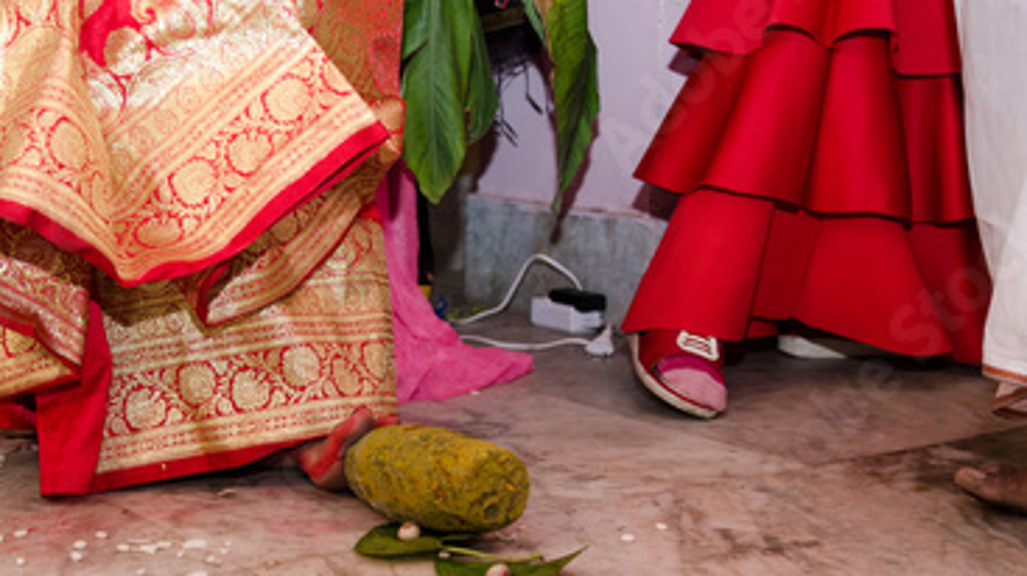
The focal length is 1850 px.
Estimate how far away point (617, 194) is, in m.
2.576
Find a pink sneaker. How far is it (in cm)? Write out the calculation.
Location: (681, 370)
Endpoints: (631, 336), (726, 401)
Size in the image = √((726 - 631)² + (401 - 336)²) = 115 px
True size ≈ 13.0 cm
Depth = focal length · true size / size in the image = 1850 · 13.0 / 115 = 209.1 cm
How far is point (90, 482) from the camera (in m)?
1.830
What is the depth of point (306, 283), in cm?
185.7
